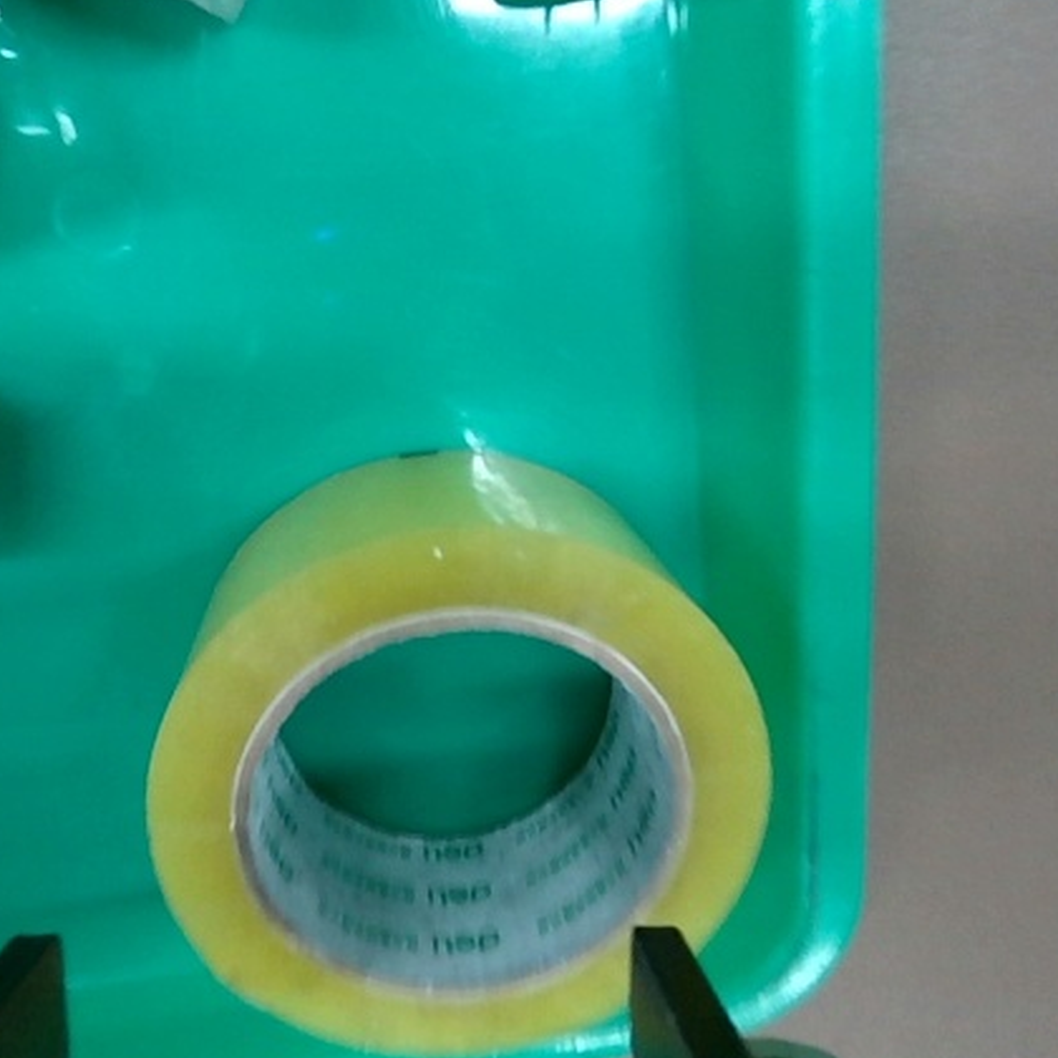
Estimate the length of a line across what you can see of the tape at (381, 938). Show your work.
Physical span ≈ 10.9 cm
Edges: (204, 960), (671, 580)
Apparent span = √((671 − 204)² + (960 − 580)²) = 602 px
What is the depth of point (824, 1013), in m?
0.264
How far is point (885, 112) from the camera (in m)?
0.178
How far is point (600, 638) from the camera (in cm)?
16.1
